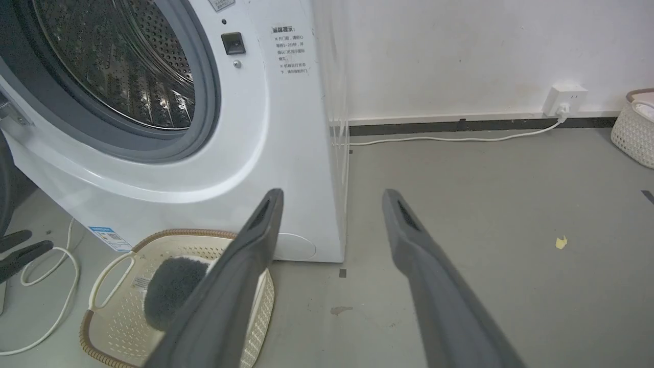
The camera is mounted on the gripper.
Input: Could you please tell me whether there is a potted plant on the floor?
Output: No, there isn't.
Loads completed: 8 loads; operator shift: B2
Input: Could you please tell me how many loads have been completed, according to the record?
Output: 8 loads
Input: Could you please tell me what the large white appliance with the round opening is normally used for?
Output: Washing clothes
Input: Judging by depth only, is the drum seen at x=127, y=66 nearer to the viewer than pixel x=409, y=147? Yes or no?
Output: Yes
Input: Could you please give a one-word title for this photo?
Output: Laundry
